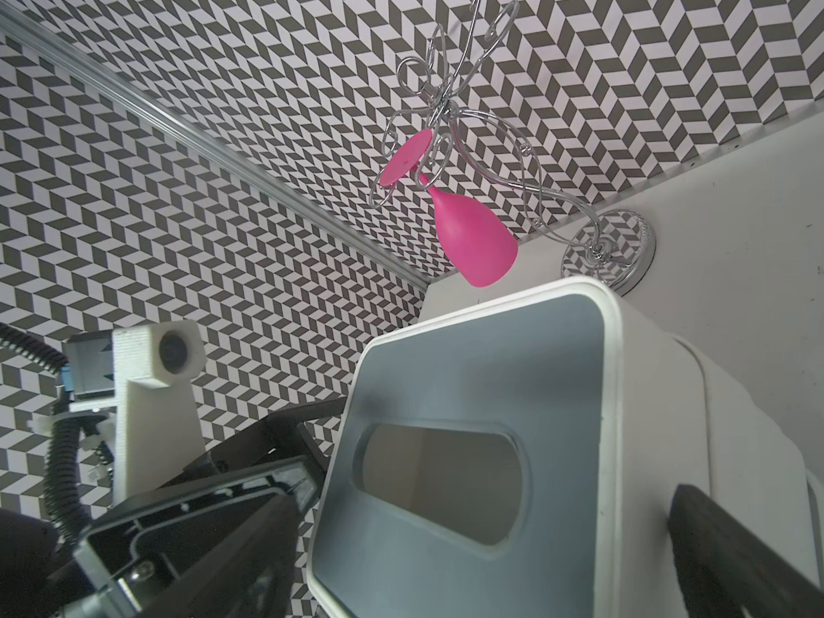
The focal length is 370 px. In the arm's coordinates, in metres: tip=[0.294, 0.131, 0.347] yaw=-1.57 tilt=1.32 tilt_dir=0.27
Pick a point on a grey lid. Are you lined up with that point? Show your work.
Grey lid: at (504, 373)
Spot straight below the gripper: (512, 526)
Gap right in the picture ≈ 0.005 m, ignoring height (the point only appears left of the landing spot because of the viewpoint)
Gap up in the picture ≈ 0.042 m
Picture right, in the arm's axes = (cos(yaw), sin(yaw)) = (cos(-1.57), sin(-1.57)) = (0.001, -1.000)
Picture up, in the arm's axes = (-sin(yaw), cos(yaw)) = (1.000, 0.001)
Move = gap right × picture right + gap up × picture up = 0.005 × (0.001, -1.000) + 0.042 × (1.000, 0.001) = (0.042, -0.005) m
Goal = tip + move = (0.294, 0.131) + (0.042, -0.005) = (0.336, 0.126) m
Length of the move = √(0.042² + (-0.005)²) = 0.042 m
Lined up (within 0.02 m)? 0.042 ≥ 0.02, so no
